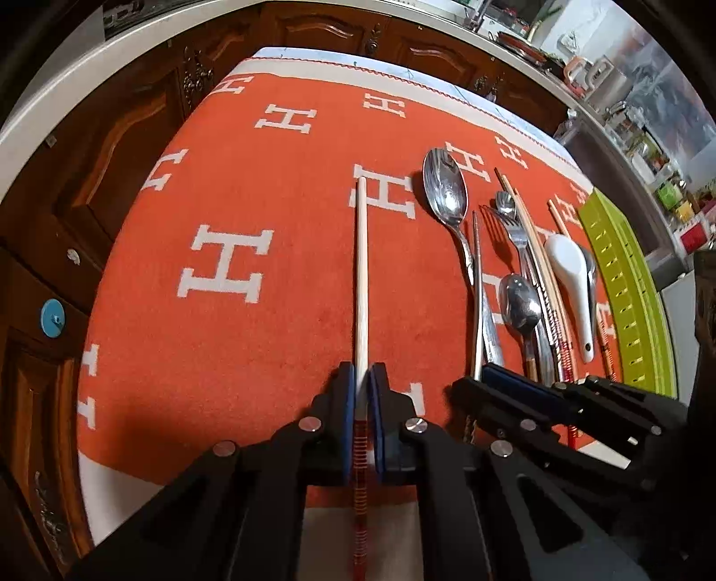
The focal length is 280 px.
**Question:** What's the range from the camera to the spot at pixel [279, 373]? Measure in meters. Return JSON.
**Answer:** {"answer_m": 0.121}

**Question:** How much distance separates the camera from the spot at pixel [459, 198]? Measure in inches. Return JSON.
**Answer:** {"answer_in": 7.0}

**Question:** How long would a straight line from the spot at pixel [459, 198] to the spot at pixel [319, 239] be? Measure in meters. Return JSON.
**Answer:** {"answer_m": 0.105}

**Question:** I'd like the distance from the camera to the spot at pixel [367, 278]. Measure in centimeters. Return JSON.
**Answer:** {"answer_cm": 14.9}

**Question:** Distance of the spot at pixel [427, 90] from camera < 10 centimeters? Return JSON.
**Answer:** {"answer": false}

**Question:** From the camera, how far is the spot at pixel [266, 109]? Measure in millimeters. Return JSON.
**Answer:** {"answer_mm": 193}

